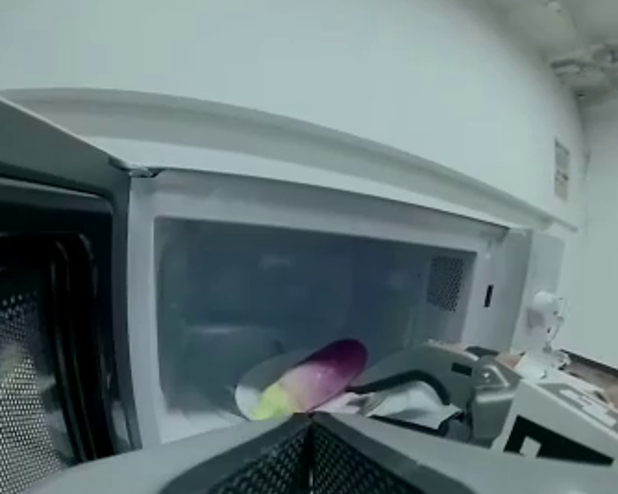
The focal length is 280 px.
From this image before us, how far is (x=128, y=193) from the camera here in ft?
0.476

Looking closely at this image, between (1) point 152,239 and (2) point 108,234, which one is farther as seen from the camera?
(1) point 152,239

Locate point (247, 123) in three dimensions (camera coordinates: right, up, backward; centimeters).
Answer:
(-27.9, 56.5, -121.8)

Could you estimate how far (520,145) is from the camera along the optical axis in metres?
1.848

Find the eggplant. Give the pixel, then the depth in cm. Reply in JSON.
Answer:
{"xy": [313, 374], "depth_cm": 23.3}

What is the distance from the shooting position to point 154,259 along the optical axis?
0.567 feet

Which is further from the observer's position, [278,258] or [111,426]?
[278,258]

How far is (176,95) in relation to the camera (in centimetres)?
100.6

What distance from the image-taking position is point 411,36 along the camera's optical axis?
1390mm

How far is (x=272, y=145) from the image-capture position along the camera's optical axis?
1.287 metres

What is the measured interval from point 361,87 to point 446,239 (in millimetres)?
1324

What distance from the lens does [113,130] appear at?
3.363 ft

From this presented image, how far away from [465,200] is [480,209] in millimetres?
187

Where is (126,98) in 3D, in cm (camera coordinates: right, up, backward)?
(-74.1, 62.0, -97.9)

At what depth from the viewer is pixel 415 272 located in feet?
1.117

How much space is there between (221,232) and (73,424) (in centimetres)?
34.9

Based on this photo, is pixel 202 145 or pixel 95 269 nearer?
pixel 95 269

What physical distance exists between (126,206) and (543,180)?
2.924 meters
